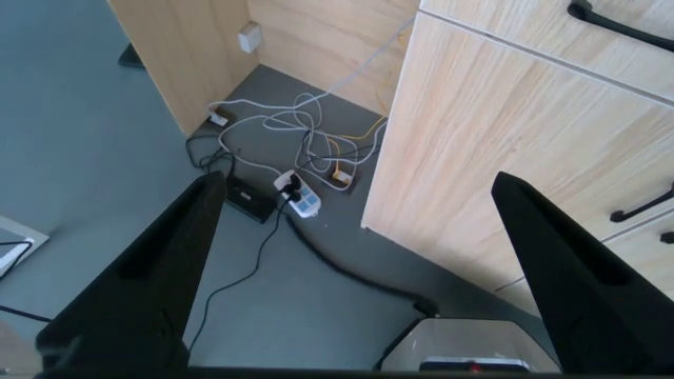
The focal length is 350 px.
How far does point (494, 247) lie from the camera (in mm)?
763

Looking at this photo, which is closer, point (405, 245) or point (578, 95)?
point (578, 95)

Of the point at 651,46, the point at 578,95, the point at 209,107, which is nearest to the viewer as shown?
the point at 651,46

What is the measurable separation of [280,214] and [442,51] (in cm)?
69.5

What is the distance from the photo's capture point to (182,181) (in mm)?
1078

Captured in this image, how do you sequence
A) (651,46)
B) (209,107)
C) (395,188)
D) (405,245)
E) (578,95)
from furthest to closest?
(209,107), (405,245), (395,188), (578,95), (651,46)

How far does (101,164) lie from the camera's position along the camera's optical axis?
1.079 m

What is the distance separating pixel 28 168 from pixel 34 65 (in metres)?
0.461

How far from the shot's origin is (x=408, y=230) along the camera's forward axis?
88.2 cm

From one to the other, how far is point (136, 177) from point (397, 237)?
80.5cm

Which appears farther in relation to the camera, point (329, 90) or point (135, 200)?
point (329, 90)

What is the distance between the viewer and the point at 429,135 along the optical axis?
0.583 metres

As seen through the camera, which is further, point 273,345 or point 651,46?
point 273,345

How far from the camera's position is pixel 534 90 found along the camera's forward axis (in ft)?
1.432

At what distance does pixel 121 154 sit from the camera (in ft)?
3.610

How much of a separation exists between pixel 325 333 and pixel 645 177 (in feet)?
2.340

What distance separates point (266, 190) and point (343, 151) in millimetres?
278

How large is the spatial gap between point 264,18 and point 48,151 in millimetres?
802

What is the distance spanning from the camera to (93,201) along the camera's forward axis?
1020 mm

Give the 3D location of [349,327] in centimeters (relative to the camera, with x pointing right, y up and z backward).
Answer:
(2.9, -34.4, -89.1)

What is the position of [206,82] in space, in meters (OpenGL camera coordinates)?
(-0.413, 0.351, -1.100)

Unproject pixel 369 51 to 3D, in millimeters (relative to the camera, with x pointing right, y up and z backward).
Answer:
(92, 419, -1025)

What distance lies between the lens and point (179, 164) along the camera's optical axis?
1.090 m
